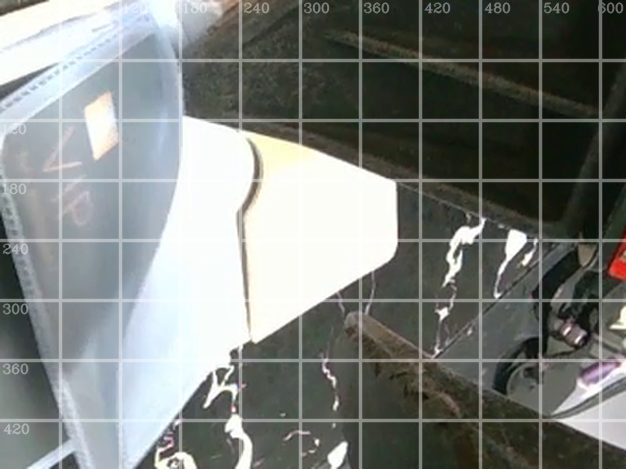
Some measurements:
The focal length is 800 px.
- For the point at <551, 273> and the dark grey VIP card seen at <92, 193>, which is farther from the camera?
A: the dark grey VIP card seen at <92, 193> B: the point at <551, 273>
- B: the point at <551, 273>
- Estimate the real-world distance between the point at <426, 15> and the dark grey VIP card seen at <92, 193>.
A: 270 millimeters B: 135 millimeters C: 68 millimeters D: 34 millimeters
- C: 68 millimeters
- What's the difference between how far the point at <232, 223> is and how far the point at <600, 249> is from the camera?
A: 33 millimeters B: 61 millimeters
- B: 61 millimeters
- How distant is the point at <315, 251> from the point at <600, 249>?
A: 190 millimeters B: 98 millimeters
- B: 98 millimeters
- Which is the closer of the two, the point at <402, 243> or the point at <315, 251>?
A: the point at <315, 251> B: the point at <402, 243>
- A: the point at <315, 251>
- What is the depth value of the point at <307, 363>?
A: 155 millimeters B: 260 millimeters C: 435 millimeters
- B: 260 millimeters
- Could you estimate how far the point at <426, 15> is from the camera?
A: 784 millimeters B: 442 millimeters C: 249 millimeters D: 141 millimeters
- D: 141 millimeters
